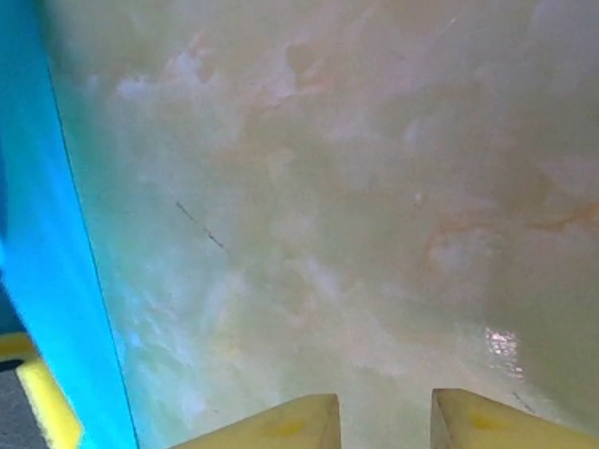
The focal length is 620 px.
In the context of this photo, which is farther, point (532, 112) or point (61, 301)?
point (61, 301)

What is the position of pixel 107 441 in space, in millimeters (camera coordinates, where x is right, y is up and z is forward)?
(-58, -67, 204)

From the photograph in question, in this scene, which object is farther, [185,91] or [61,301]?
[61,301]

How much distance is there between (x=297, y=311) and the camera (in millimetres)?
135

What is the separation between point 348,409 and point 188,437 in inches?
3.11

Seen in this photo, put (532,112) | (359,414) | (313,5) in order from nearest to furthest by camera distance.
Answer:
(532,112), (313,5), (359,414)

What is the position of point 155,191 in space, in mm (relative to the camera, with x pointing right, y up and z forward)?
(-36, 9, 162)

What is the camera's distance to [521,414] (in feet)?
0.261

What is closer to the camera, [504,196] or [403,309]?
[504,196]

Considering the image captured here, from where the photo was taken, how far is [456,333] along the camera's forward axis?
10.5cm

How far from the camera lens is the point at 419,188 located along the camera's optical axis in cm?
10.0

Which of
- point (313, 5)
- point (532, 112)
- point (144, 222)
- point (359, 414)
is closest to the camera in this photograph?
point (532, 112)

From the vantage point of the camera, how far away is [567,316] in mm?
88

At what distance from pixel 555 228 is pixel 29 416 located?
0.145 meters

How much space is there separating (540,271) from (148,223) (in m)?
0.110

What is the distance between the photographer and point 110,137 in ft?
0.557

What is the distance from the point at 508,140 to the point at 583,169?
1.1 centimetres

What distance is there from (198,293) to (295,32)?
0.257ft

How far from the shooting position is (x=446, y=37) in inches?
3.42

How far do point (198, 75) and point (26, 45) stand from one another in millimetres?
71

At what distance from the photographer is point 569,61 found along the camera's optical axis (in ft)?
0.246

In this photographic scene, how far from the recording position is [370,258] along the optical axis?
0.373ft

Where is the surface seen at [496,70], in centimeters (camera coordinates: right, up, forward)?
(2.7, 2.1, 8.3)
